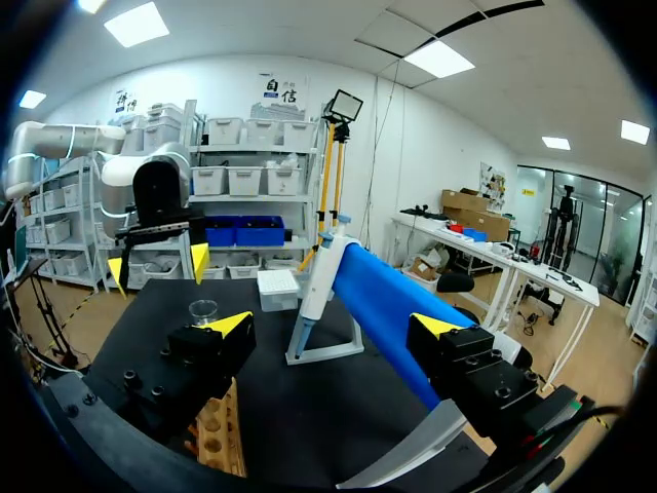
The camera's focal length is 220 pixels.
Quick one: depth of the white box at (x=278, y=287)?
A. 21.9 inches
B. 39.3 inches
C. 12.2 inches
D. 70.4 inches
A
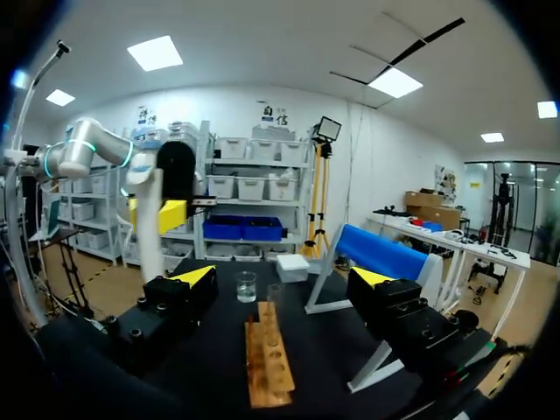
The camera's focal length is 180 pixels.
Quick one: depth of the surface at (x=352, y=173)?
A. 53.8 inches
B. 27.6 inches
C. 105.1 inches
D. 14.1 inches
C
